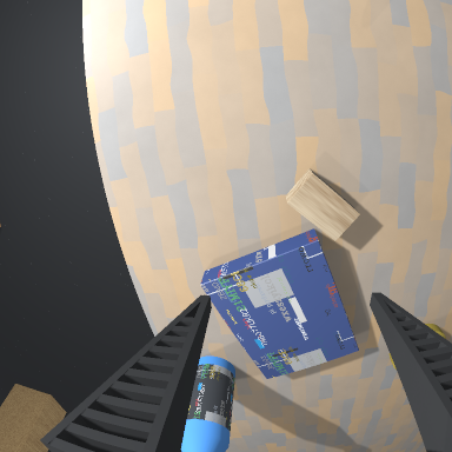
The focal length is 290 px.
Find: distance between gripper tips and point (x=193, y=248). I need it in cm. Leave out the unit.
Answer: 20.4
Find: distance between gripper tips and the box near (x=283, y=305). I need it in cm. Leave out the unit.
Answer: 18.6
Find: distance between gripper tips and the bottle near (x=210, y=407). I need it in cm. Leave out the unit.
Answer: 26.2
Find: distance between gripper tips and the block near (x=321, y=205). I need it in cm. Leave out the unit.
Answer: 15.4
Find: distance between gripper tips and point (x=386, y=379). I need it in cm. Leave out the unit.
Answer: 40.4
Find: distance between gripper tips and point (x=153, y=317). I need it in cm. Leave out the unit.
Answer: 28.6
